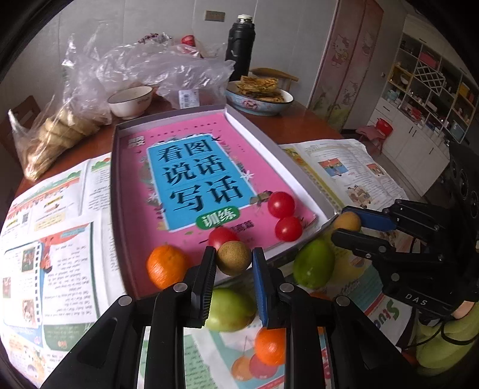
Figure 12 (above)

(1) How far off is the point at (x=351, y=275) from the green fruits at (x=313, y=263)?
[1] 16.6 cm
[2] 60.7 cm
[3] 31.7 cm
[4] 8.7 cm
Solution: 4
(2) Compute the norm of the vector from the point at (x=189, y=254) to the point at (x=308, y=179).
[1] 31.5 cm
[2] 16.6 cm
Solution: 2
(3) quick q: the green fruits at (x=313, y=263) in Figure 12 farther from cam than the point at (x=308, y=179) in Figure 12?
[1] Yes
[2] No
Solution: 2
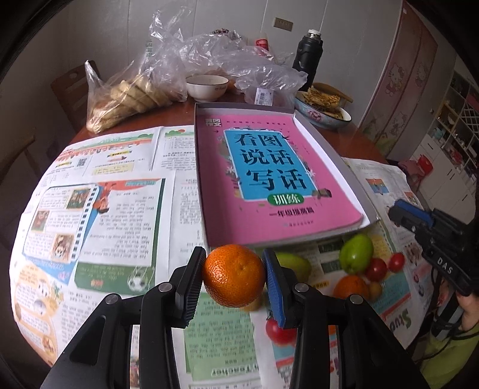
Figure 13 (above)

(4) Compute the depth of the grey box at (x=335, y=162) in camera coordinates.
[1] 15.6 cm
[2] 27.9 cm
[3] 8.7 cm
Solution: 2
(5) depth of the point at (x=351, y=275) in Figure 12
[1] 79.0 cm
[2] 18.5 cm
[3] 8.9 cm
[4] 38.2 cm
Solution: 2
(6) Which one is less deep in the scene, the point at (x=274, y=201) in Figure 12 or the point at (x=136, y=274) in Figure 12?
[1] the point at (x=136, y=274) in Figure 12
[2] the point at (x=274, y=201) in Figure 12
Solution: 1
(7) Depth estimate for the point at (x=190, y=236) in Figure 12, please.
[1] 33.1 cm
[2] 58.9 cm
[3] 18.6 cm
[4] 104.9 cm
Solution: 3
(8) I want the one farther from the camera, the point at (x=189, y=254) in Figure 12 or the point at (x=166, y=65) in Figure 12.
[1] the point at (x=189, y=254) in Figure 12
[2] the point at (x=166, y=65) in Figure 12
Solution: 2
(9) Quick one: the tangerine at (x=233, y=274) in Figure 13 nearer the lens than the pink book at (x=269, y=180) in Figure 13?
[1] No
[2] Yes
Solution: 2
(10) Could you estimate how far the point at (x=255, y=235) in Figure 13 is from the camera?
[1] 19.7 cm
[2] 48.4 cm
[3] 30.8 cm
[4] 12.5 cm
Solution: 1
